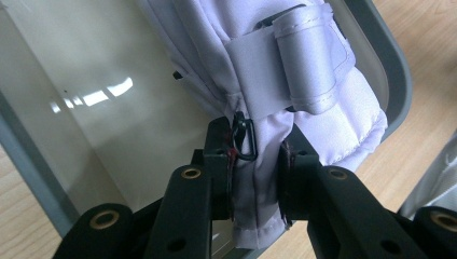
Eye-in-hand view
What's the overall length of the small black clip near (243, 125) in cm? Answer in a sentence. The object referred to as the small black clip near (243, 125) is roughly 1.8 cm long.
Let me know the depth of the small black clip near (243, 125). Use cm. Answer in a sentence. In this image, the depth of the small black clip near (243, 125) is roughly 8.2 cm.
